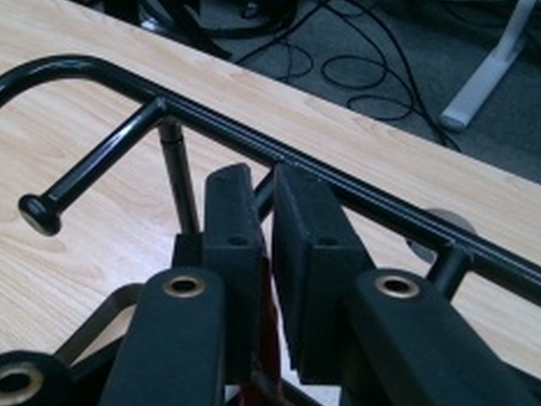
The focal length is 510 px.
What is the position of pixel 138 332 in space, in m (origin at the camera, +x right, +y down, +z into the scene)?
(-0.016, 0.016, 0.061)

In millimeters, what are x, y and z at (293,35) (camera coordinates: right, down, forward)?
(71, -533, 1607)

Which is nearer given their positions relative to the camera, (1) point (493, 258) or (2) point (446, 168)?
(1) point (493, 258)

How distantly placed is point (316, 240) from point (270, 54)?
5.019 feet

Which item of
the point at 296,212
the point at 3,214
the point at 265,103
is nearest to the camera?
the point at 296,212

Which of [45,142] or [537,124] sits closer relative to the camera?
[45,142]

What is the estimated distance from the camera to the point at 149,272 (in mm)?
325

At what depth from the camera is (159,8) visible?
4.923ft

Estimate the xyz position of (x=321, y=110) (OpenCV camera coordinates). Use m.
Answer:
(0.042, -0.079, 0.432)

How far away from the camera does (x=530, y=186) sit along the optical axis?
38.5 centimetres

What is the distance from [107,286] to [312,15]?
1.54m

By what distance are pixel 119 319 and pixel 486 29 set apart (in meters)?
1.69

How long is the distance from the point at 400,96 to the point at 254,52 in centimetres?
45.4

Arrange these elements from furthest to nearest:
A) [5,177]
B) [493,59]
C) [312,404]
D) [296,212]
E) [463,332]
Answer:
[493,59] → [5,177] → [312,404] → [296,212] → [463,332]

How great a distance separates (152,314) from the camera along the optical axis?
6.4 centimetres

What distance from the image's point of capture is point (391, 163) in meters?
0.40

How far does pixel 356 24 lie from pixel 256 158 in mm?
1654

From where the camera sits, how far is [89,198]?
0.36 meters

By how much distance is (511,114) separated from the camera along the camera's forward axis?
1398 mm

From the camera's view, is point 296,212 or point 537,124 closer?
point 296,212

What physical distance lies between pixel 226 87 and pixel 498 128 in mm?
1108

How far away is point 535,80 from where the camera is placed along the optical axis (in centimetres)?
149.7

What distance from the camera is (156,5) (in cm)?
149.2
